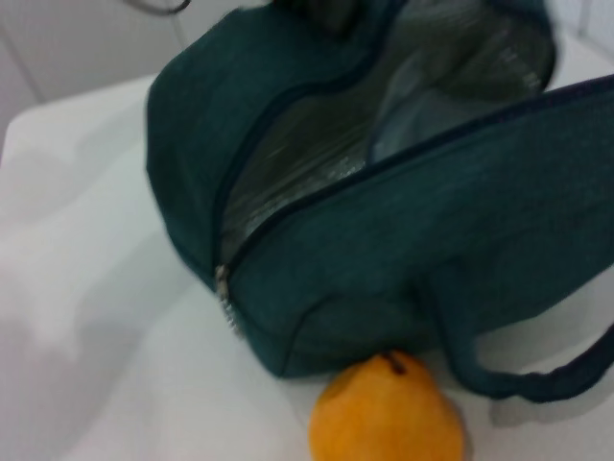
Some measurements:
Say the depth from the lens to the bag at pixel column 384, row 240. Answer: In this image, the depth of the bag at pixel column 384, row 240 is roughly 223 mm.
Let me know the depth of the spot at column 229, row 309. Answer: The spot at column 229, row 309 sits 318 mm from the camera.
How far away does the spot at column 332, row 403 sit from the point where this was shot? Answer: The scene depth at the spot at column 332, row 403 is 304 mm.
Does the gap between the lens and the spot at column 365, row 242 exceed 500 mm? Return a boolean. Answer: false
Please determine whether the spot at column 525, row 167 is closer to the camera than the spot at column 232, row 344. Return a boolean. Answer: true
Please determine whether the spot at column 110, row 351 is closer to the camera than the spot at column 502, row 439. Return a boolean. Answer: false
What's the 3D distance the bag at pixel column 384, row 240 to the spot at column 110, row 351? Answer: The straight-line distance between the bag at pixel column 384, row 240 and the spot at column 110, row 351 is 266 mm.
